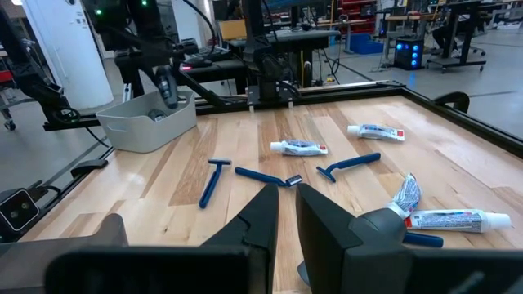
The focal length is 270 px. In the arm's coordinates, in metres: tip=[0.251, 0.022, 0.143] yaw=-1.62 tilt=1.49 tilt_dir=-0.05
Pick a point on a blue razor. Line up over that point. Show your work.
Blue razor: at (246, 171)
Where the gripper would land: below the image
Gap right in the image ≈ -0.051 m
Gap up in the image ≈ 0.286 m
Image right, in the arm's axes = (cos(yaw), sin(yaw)) = (cos(-1.62), sin(-1.62)) = (-0.049, -0.999)
Image up, in the arm's axes = (-sin(yaw), cos(yaw)) = (0.999, -0.049)
Move = gap right × image right + gap up × image up = -0.051 × (-0.049, -0.999) + 0.286 × (0.999, -0.049) = (0.288, 0.037) m
Goal = tip + move = (0.251, 0.022) + (0.288, 0.037) = (0.539, 0.059) m
Length of the move = √(0.288² + 0.037²) = 0.290 m
Already lined up (within 0.02 m)? 0.290 ≥ 0.02, so no
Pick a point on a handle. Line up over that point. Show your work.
Handle: at (371, 158)
Where the gripper would land: below the image
Gap right in the image ≈ 0.156 m
Gap up in the image ≈ 0.295 m
Image right, in the arm's axes = (cos(yaw), sin(yaw)) = (cos(-1.62), sin(-1.62)) = (-0.049, -0.999)
Image up, in the arm's axes = (-sin(yaw), cos(yaw)) = (0.999, -0.049)
Move = gap right × image right + gap up × image up = 0.156 × (-0.049, -0.999) + 0.295 × (0.999, -0.049) = (0.287, -0.170) m
Goal = tip + move = (0.251, 0.022) + (0.287, -0.170) = (0.538, -0.148) m
Length of the move = √(0.287² + (-0.170)²) = 0.334 m
Already lined up (within 0.02 m)? 0.334 ≥ 0.02, so no
